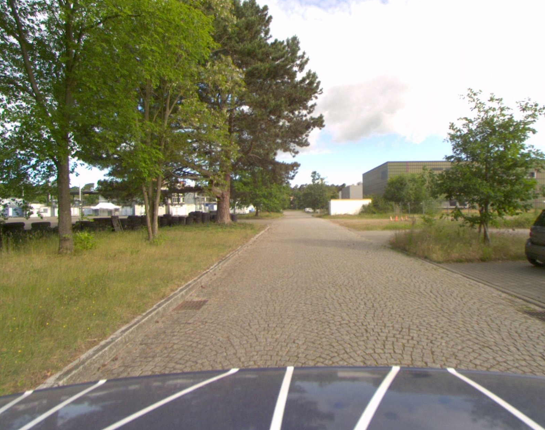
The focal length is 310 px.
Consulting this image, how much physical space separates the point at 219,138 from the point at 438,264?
8.47m

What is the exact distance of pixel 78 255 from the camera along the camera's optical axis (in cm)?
898

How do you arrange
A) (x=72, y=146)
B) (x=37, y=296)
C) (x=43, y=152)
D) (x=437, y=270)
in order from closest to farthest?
(x=37, y=296) → (x=43, y=152) → (x=437, y=270) → (x=72, y=146)

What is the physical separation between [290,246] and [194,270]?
6.65m

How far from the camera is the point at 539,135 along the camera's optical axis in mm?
9083

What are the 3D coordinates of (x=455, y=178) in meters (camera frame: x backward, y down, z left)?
(-10.22, -1.23, -6.24)

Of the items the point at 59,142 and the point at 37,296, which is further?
the point at 59,142

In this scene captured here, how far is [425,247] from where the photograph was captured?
1014 centimetres

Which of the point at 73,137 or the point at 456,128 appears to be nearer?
the point at 73,137

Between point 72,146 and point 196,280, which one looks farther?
point 72,146

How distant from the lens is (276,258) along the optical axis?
10.6 metres

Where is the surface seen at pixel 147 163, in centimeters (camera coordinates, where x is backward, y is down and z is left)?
(-958, -154, 368)

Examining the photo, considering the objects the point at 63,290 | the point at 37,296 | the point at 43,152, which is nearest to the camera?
the point at 37,296

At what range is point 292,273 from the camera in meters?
8.12

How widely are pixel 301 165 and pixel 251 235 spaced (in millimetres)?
12493

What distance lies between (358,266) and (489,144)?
5666 mm

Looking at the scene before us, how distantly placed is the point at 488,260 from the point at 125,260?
10.2 metres

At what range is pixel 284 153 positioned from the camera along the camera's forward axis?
20.2 metres

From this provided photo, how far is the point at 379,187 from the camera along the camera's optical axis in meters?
66.5

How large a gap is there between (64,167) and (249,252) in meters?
6.69

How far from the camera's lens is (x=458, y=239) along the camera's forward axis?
1210cm

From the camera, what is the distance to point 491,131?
9.99m

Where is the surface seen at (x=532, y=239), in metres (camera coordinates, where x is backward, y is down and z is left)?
(-7.42, 0.62, -6.51)
